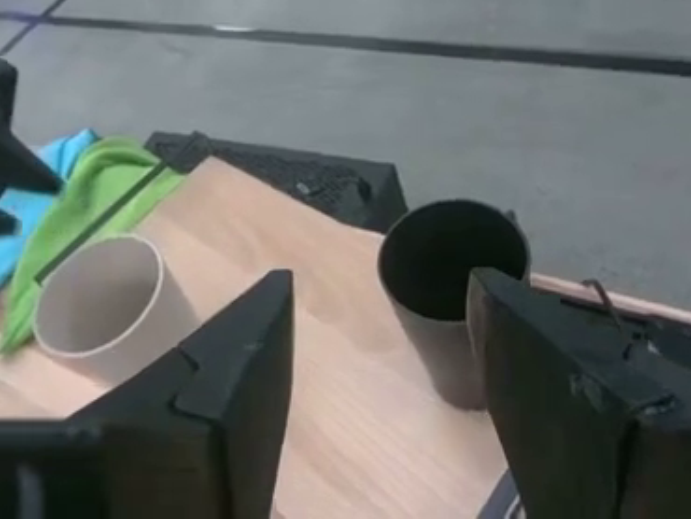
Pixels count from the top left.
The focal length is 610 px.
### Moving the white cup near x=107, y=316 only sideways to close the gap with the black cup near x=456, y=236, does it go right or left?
right

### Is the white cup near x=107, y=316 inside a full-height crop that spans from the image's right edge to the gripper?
no

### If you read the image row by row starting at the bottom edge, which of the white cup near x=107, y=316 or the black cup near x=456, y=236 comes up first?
the white cup

